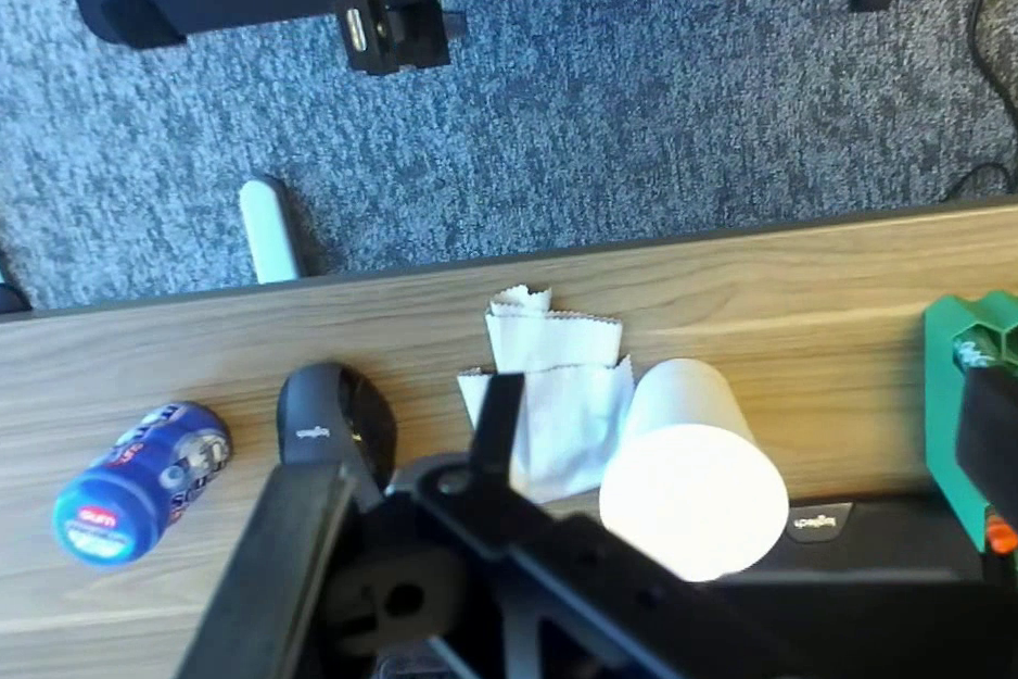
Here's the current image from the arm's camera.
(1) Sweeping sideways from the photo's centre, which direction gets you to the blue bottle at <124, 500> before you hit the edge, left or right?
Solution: Left.
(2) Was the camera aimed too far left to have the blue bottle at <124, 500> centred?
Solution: No.
